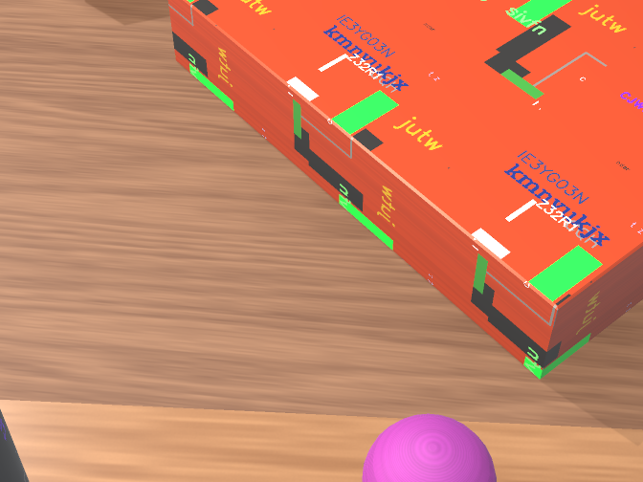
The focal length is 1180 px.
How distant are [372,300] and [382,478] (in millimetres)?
95

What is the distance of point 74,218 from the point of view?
0.448 meters

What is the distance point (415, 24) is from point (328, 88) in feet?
0.161

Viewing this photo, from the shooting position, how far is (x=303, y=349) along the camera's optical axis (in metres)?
0.409

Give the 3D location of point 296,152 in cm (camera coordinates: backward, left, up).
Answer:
(-45.8, 1.0, 3.4)

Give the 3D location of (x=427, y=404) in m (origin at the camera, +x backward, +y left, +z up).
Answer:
(-0.395, -0.035, -0.054)

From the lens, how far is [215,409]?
393mm

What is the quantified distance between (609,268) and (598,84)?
0.282 feet

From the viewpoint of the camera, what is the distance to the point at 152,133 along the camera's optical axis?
47.7 cm

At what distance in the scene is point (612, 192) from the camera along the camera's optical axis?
40.0cm

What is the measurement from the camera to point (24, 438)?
1.267 ft

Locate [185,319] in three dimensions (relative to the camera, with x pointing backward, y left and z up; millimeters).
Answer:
(-417, 48, -28)

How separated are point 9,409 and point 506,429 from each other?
0.165m

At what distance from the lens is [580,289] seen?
374 mm

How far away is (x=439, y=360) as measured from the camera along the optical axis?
406 mm

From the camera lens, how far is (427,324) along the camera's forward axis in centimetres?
41.6

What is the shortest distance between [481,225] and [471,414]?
2.47 inches
